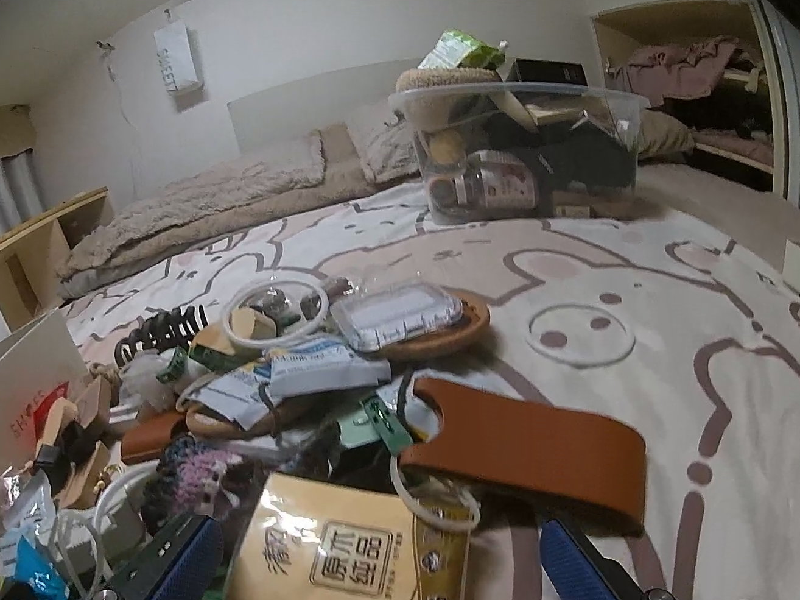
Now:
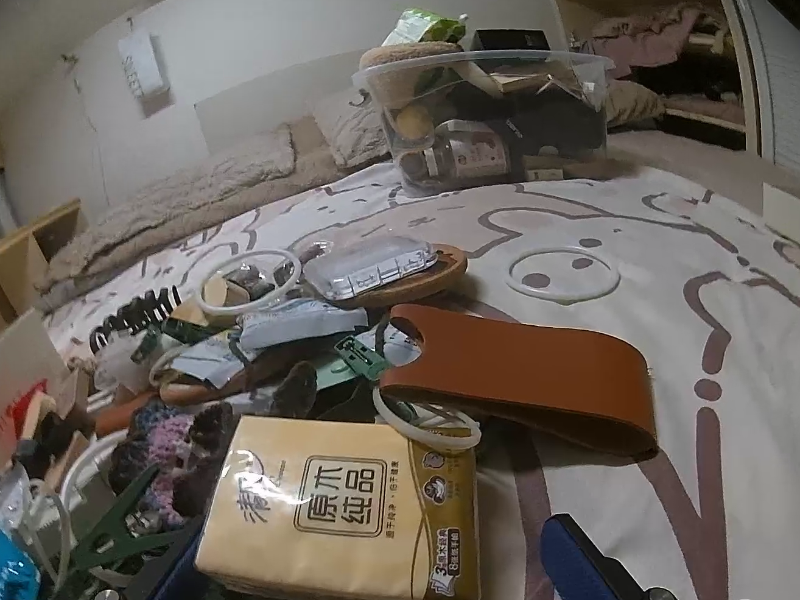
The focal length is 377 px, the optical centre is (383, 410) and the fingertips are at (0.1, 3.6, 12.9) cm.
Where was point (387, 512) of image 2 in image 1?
[388, 577]
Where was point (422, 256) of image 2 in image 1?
[448, 312]
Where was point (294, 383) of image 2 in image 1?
[320, 443]
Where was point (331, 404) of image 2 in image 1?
[352, 468]
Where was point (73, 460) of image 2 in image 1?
[100, 480]
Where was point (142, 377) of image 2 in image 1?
[167, 397]
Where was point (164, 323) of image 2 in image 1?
[191, 347]
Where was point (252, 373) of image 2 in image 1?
[278, 417]
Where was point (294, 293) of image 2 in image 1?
[321, 329]
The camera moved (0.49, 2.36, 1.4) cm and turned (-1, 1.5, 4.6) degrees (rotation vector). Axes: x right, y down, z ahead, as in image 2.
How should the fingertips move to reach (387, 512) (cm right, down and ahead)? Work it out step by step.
In image 1: (388, 577)
Lens distortion: too large to triangulate
Depth by eye ≈ 9.2 cm
Right of the camera = (x - centre x) × depth / focal length = (387 - 383) × 9.2 / 377 = 0.1 cm
Down from the camera = (y - centre y) × depth / focal length = (512 - 410) × 9.2 / 377 = 2.5 cm
Offset = (right, down, depth) - fingertips = (0.1, 2.5, 9.2) - (0.1, 3.6, 12.9) = (0.0, -1.1, -3.7) cm
Would the fingertips close on that exact spot? no
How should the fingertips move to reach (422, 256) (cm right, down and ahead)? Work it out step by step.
In image 1: (448, 312)
Lens distortion: too large to triangulate
Depth by eye ≈ 20.4 cm
Right of the camera ≈ 2.3 cm
Down from the camera ≈ -8.9 cm
Offset = (right, down, depth) - fingertips = (2.3, -8.9, 20.4) - (0.1, 3.6, 12.9) = (2.2, -12.5, 7.5) cm
Would the fingertips close on that exact spot? no
